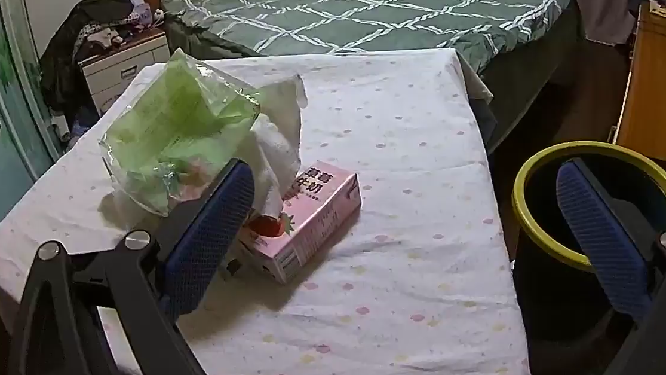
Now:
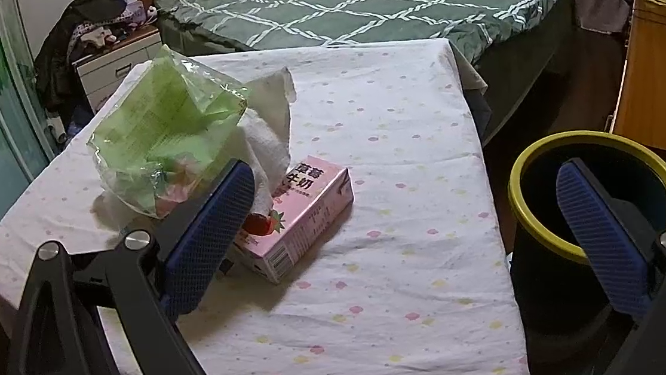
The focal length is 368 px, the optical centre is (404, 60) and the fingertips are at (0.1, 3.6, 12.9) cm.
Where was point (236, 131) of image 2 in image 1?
[249, 135]
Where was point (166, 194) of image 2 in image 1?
[178, 194]
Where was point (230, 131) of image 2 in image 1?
[243, 134]
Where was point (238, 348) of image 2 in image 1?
[244, 347]
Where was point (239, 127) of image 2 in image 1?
[251, 131]
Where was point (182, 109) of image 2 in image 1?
[195, 112]
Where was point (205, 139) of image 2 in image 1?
[218, 141]
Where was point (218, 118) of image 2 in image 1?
[232, 122]
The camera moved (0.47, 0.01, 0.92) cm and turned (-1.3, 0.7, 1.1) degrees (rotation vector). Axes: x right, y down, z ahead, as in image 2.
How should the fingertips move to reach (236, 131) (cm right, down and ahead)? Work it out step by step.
In image 1: (249, 135)
Lens distortion: too large to triangulate
Estimated depth ≈ 25.4 cm
Right of the camera ≈ -12.7 cm
Down from the camera ≈ 5.4 cm
Offset = (right, down, depth) - fingertips = (-12.7, 5.4, 25.4) - (0.1, 3.6, 12.9) = (-12.8, 1.8, 12.5) cm
Is that point where the fingertips would close? no
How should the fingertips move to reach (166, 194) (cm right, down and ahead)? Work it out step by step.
In image 1: (178, 194)
Lens distortion: too large to triangulate
Estimated depth ≈ 21.5 cm
Right of the camera ≈ -17.5 cm
Down from the camera ≈ 9.8 cm
Offset = (right, down, depth) - fingertips = (-17.5, 9.8, 21.5) - (0.1, 3.6, 12.9) = (-17.6, 6.2, 8.6) cm
Is that point where the fingertips would close? no
